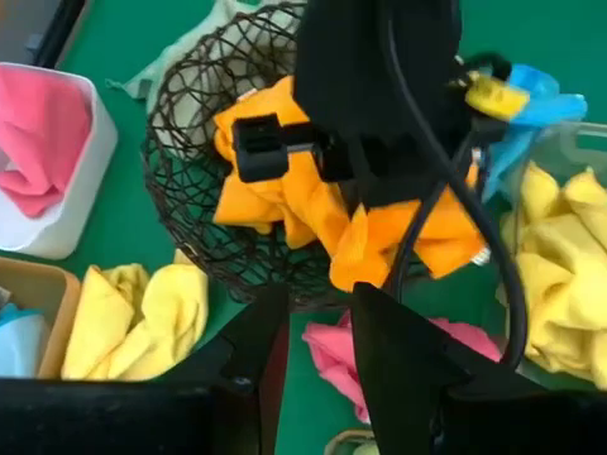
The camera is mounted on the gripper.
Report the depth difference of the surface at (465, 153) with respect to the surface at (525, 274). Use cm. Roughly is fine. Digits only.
-13
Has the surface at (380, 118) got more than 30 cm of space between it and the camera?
nope
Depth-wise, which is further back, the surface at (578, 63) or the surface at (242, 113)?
surface at (578, 63)
